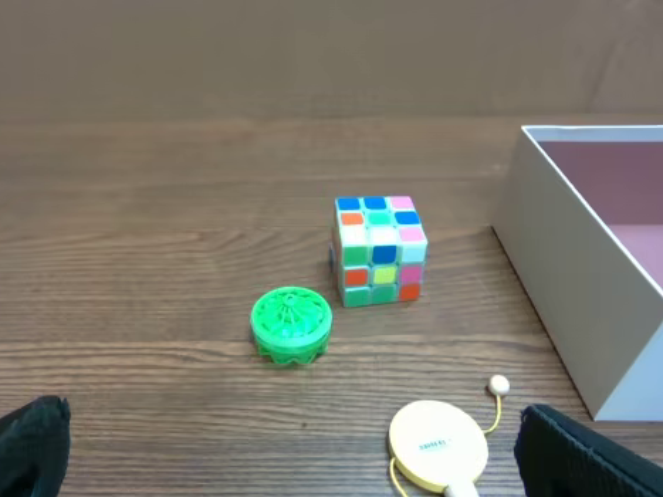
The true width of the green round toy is 1.9 inches.
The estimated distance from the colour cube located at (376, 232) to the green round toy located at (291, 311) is 3.0 inches.
